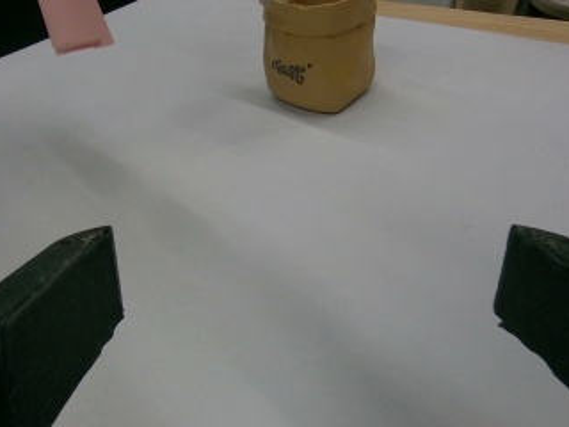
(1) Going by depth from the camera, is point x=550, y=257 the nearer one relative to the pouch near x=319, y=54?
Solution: Yes
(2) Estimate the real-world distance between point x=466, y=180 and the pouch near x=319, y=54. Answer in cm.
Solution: 12.3 cm
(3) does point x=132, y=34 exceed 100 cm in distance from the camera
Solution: No
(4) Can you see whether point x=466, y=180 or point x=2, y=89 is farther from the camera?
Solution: Point x=2, y=89
